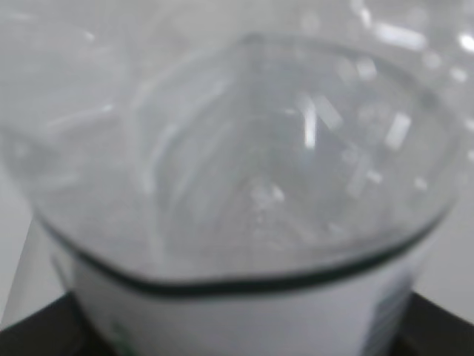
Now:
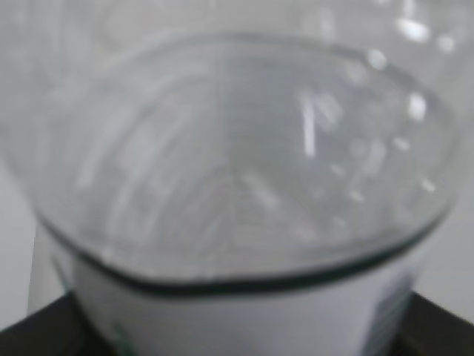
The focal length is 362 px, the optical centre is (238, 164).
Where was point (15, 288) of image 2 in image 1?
[7, 254]
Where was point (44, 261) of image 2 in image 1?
[39, 232]
